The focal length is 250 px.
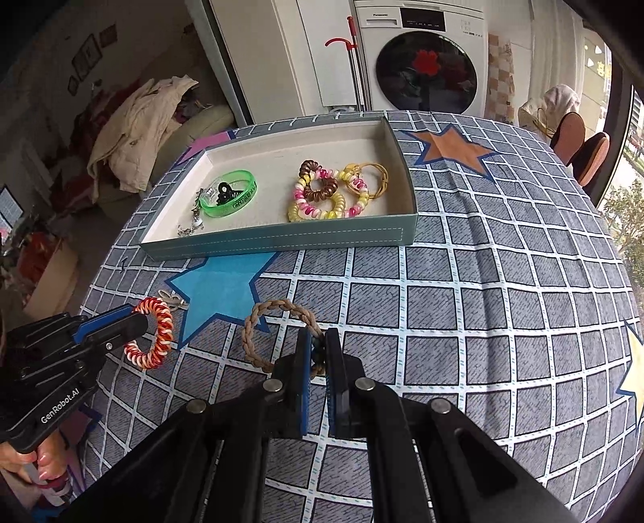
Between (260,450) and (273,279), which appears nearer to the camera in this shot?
(260,450)

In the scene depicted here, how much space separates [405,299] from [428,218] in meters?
0.090

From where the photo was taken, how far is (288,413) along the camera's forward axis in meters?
0.066

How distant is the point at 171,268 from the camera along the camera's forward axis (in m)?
0.246

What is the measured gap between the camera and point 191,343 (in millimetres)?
188

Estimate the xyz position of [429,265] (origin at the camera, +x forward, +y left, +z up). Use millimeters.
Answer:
(184, -92, 8)

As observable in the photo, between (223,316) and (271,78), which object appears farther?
(271,78)

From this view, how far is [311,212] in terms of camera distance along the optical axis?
0.214 meters

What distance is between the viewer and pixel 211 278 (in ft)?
0.733

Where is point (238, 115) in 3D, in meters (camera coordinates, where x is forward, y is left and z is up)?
(0.976, 0.371, 0.772)

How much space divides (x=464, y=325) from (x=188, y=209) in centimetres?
34.2

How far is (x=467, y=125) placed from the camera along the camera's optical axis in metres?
0.304

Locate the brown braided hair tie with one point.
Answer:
(258, 322)

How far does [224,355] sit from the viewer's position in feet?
0.579

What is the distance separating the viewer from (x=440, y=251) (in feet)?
0.620

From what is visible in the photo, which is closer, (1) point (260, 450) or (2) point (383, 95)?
(1) point (260, 450)

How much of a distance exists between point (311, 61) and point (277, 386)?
1.379 m

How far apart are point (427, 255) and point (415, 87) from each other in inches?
45.50
